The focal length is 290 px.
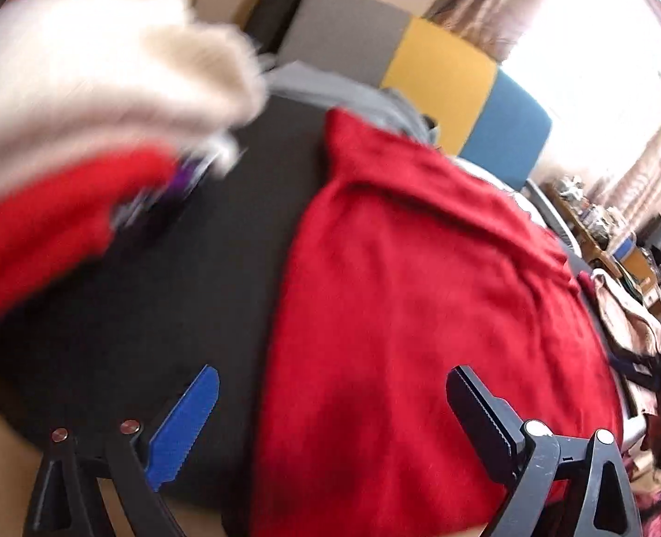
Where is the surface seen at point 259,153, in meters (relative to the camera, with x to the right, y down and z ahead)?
(-0.075, -0.122, 0.278)

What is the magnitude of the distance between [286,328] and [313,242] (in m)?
0.074

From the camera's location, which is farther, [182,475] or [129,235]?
[129,235]

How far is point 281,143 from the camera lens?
31.0 cm

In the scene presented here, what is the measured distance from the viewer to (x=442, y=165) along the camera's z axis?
1.082 feet

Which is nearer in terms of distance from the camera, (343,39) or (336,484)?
(336,484)

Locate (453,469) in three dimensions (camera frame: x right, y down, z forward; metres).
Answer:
(0.074, 0.119, 0.128)

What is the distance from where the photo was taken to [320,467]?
0.373 ft

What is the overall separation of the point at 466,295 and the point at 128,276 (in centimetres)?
25.8

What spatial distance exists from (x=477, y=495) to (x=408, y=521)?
0.056 meters

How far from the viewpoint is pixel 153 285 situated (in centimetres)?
14.6

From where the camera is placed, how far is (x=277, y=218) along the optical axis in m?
0.219

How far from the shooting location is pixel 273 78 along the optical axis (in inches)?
25.42

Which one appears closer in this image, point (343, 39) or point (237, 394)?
point (237, 394)

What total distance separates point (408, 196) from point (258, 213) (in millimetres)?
145

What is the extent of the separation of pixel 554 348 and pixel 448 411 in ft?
0.583

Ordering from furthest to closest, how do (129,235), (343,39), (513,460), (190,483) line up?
(343,39)
(129,235)
(190,483)
(513,460)

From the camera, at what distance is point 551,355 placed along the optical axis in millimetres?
219

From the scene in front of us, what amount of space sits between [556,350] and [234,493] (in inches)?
12.37

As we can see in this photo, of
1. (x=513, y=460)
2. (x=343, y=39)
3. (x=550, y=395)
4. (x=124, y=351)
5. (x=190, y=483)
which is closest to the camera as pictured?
(x=513, y=460)

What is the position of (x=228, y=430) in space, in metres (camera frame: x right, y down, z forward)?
(-0.049, 0.077, 0.115)

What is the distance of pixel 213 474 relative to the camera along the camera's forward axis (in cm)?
9.9

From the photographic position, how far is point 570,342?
0.247 metres
